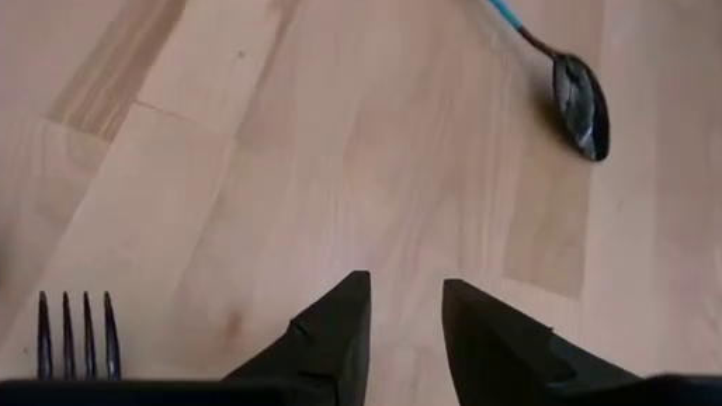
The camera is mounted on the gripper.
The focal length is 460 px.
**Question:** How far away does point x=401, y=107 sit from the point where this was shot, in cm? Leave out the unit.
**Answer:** 23.5

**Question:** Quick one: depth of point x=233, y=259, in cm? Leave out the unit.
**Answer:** 18.8

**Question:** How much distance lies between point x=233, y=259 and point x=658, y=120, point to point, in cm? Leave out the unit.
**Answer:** 27.6

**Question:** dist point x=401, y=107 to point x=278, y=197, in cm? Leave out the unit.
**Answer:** 8.1

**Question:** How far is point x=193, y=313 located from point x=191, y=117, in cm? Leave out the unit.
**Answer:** 8.5

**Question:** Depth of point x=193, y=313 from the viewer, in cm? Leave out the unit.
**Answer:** 17.7

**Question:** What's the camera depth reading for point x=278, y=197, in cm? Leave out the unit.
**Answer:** 20.2

